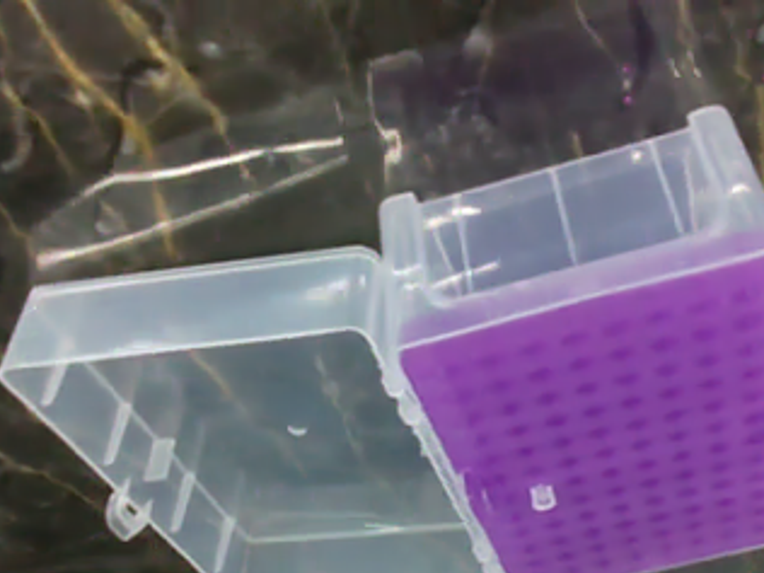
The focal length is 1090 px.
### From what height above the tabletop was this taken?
The camera is 18.7 centimeters above the tabletop.

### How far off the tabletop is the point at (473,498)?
Relative to the tabletop, the height of the point at (473,498) is 4.6 centimeters.

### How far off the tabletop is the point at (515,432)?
Measured up from the tabletop, the point at (515,432) is at 4.5 centimeters.

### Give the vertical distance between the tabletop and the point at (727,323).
Measured up from the tabletop, the point at (727,323) is at 4.5 centimeters.

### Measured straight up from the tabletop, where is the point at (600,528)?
The point at (600,528) is 4.5 centimeters above the tabletop.

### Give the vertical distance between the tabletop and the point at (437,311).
Relative to the tabletop, the height of the point at (437,311) is 3.8 centimeters.

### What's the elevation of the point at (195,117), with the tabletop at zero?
The point at (195,117) is 0.0 centimeters above the tabletop.

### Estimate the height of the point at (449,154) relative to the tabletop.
The point at (449,154) is 0.0 centimeters above the tabletop.

